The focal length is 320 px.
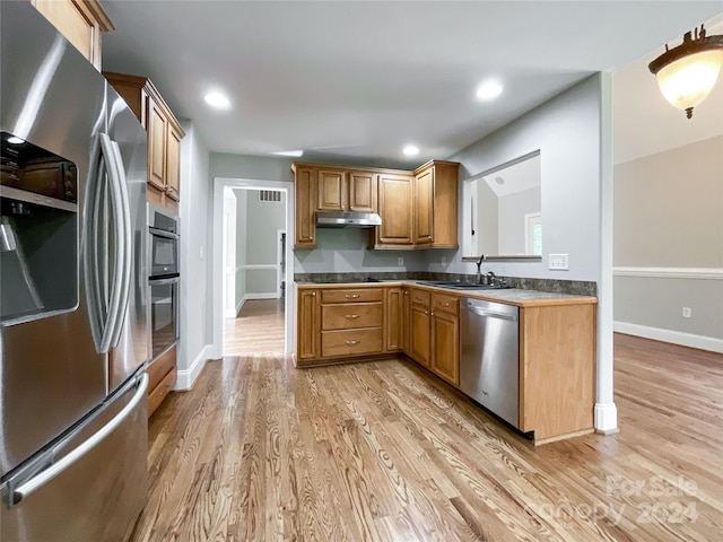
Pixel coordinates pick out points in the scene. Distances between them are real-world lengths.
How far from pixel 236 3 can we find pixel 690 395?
4.16 meters

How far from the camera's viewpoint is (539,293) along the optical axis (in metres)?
2.40

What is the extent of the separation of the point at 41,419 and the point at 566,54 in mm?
2868

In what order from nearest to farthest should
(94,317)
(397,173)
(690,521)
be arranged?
(94,317), (690,521), (397,173)

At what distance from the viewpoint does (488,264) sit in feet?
10.5

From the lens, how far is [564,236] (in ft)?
7.69

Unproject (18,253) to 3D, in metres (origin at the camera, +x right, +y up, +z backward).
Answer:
(-0.87, 0.04, -0.80)

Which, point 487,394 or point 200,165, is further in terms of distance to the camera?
point 200,165

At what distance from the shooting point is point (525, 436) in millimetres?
2029

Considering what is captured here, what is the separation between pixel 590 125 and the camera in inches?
84.6

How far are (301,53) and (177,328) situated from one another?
2.26 metres

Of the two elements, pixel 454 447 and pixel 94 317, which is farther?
pixel 454 447

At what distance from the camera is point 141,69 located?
6.84 feet

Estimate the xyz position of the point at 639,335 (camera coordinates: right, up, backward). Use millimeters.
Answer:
(4040, -942, -4590)

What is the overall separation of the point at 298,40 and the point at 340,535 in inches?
96.9

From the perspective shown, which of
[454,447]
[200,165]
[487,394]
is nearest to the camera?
[454,447]

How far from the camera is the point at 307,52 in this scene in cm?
192

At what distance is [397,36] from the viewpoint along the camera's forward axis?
177 cm

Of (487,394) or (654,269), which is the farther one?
(654,269)

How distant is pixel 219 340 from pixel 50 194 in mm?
3123

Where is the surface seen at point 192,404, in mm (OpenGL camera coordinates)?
(-1316, -1043, -2465)

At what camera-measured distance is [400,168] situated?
441 centimetres

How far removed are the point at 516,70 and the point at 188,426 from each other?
3.24 m
